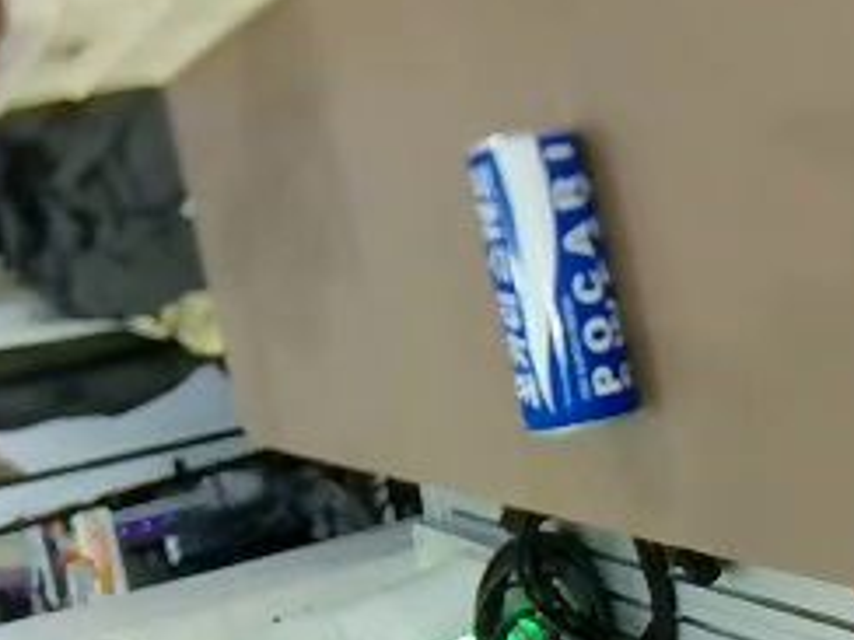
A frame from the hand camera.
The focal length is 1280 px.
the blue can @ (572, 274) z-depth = 540 mm
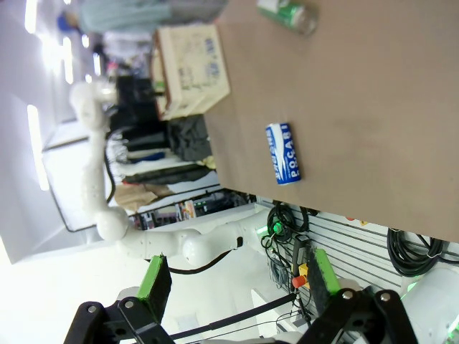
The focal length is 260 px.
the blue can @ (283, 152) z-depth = 542 mm
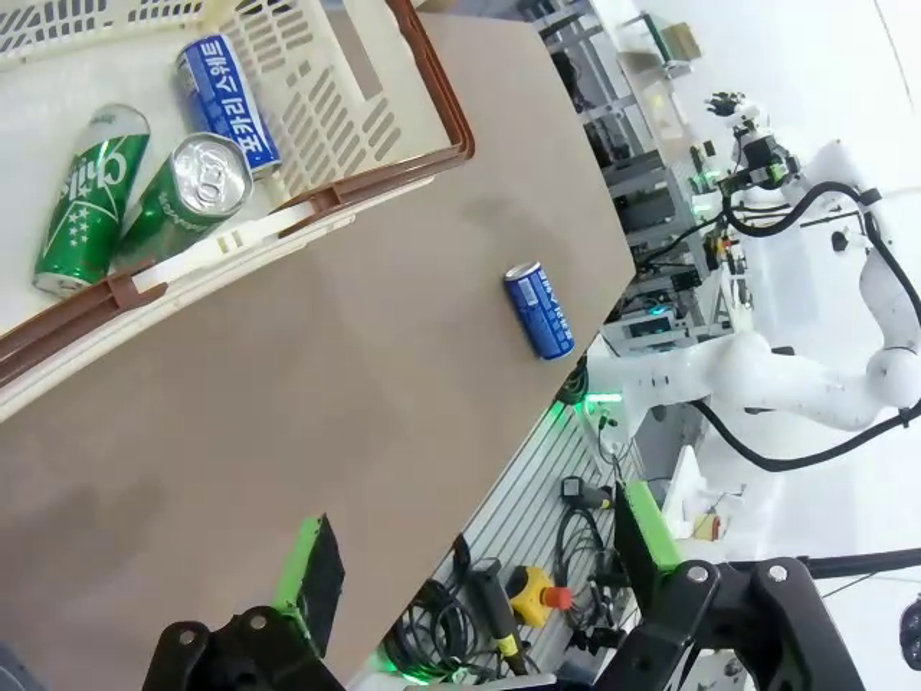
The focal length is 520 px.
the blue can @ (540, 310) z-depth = 694 mm
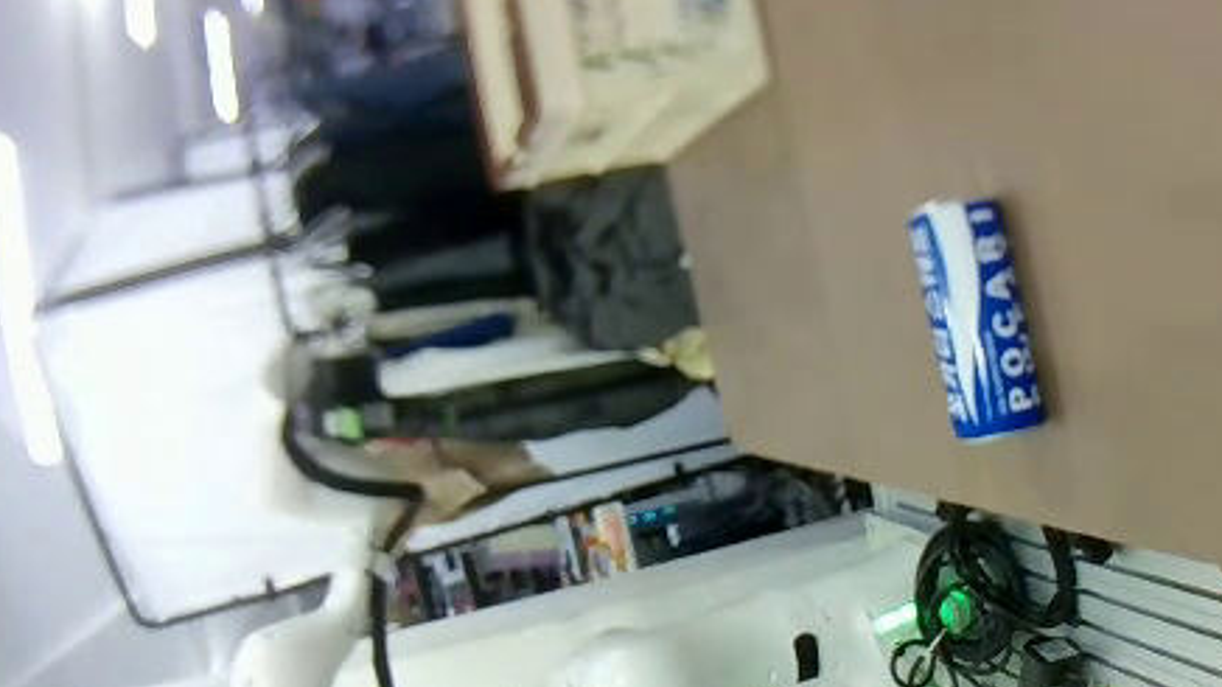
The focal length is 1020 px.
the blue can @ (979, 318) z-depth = 541 mm
